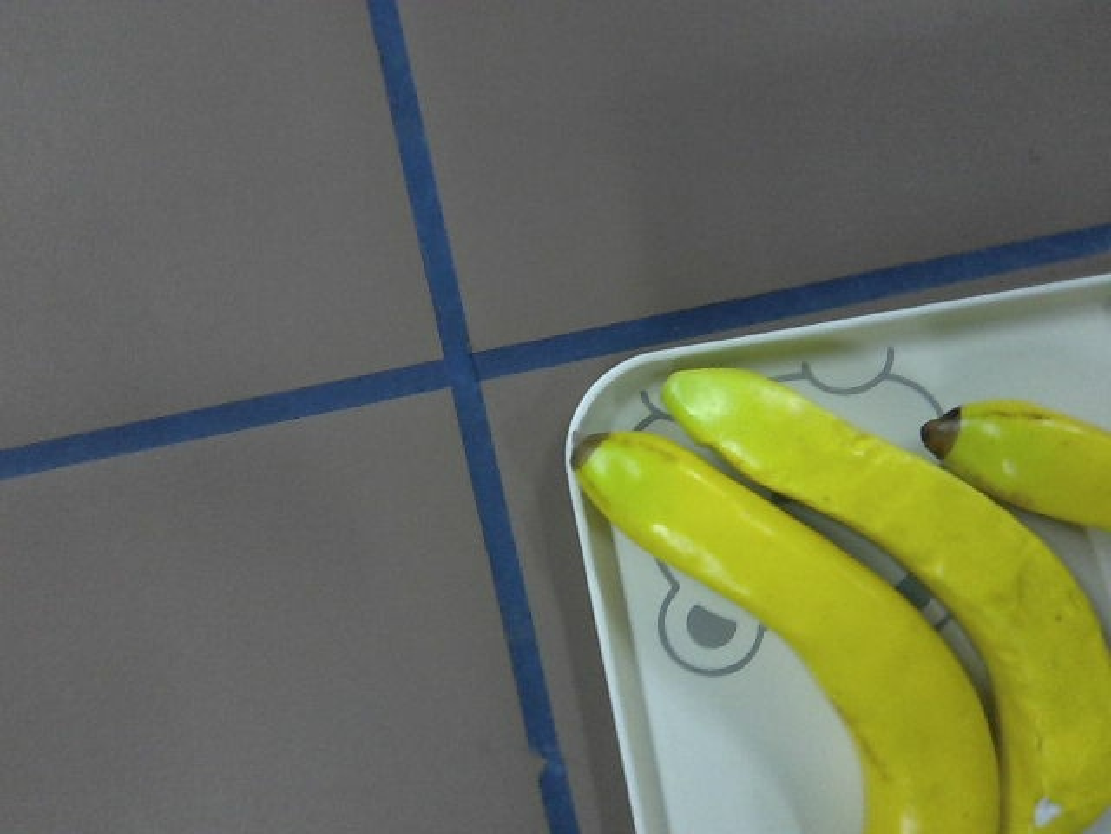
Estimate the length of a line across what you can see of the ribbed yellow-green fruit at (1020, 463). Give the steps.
Real size: about 3.1 cm
Edges: (1008, 502), (1038, 406)
Apparent size = sqrt((1038 - 1008)^2 + (502 - 406)^2) = 101 px
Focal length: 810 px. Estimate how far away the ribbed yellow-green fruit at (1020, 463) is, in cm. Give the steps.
Distance = focal length * real size / apparent size = 810 * 3.1 / 101 = 24.9 cm
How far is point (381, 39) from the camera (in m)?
0.275
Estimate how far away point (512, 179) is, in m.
0.274
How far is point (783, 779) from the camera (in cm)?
27.1
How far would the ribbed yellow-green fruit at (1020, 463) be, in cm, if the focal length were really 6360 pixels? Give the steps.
Distance = focal length * real size / apparent size = 6360 * 3.1 / 101 = 195.2 cm
